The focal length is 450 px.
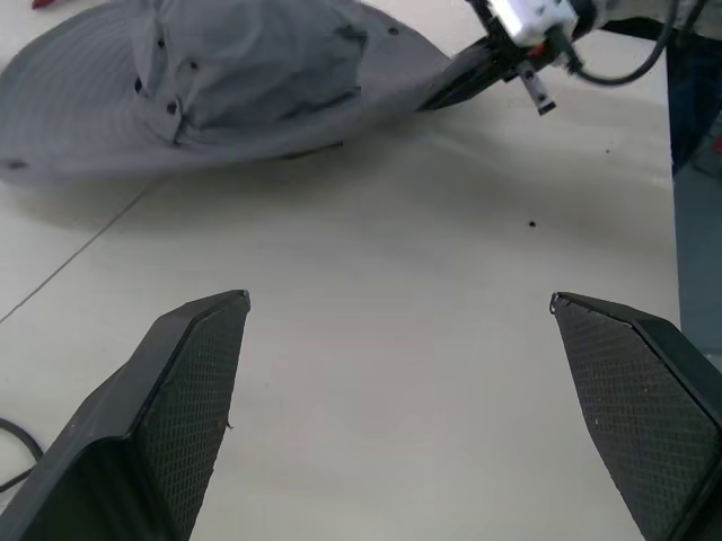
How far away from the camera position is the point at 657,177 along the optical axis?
0.34 metres

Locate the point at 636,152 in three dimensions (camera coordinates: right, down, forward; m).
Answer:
(0.227, -0.099, 0.363)

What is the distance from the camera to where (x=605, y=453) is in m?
0.08

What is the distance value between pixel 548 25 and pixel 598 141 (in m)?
0.15

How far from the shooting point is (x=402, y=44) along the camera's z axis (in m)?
0.35

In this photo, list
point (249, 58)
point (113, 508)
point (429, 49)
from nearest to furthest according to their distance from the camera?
point (113, 508) → point (249, 58) → point (429, 49)

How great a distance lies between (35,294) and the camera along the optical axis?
0.25m

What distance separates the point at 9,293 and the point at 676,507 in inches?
12.32

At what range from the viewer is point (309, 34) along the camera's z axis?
0.845 feet

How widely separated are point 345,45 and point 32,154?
0.20 m

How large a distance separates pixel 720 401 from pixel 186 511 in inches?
3.11

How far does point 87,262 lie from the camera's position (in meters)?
0.27

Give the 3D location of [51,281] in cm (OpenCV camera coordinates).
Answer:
(-18.3, 0.5, 26.0)

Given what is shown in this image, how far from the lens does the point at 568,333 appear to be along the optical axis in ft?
0.32

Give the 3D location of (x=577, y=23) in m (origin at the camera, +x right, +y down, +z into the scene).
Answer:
(0.134, -0.156, 0.273)

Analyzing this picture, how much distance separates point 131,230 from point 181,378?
0.26m

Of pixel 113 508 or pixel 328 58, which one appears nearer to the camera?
pixel 113 508

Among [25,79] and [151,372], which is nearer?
[151,372]

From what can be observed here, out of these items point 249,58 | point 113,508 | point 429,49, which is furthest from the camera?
point 429,49

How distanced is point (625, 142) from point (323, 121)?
0.26 metres

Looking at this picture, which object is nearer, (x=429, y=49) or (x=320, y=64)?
(x=320, y=64)

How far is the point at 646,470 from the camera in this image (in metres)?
0.07

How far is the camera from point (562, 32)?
0.848 feet
